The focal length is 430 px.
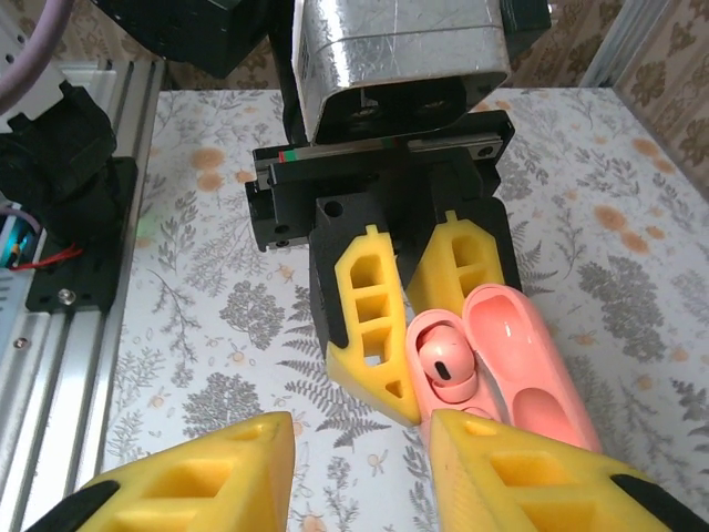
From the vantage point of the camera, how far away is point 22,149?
1.016 feet

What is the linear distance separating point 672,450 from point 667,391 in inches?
2.17

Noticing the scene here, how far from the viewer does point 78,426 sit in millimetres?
335

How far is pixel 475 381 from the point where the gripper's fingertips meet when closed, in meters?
0.045

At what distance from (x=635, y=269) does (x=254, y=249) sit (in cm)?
42.3

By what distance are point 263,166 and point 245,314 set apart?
0.277 metres

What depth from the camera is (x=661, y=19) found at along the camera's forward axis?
65.9 centimetres

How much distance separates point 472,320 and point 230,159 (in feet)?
1.518

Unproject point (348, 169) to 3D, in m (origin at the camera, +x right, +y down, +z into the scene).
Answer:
(-0.003, -0.033, 0.148)

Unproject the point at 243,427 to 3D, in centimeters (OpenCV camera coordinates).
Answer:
(-2.2, 3.1, 8.2)

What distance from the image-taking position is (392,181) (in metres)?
0.156

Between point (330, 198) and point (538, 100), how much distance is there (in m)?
0.641

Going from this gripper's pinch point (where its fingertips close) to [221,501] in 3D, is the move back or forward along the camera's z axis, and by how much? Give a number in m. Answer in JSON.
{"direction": "back", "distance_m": 0.035}

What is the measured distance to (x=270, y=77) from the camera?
67.5 centimetres

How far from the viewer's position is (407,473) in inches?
13.31

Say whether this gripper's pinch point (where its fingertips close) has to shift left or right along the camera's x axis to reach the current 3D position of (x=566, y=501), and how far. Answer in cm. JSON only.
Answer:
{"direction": "right", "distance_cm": 2.7}

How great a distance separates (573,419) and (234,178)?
0.465 m

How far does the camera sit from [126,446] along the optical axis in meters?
0.330

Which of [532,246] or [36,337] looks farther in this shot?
[532,246]

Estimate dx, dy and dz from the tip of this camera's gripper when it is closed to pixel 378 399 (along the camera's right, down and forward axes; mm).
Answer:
(5, 5, 39)

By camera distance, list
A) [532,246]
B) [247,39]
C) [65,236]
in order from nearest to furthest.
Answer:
1. [247,39]
2. [65,236]
3. [532,246]

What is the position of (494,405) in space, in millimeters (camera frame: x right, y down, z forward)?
(39, 39, 122)

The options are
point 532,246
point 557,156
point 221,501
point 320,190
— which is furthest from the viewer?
point 557,156

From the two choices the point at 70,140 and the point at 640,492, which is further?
the point at 70,140

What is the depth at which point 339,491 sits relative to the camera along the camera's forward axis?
1.070 ft

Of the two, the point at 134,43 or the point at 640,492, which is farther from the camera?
the point at 134,43

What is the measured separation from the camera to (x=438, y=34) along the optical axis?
0.103 metres
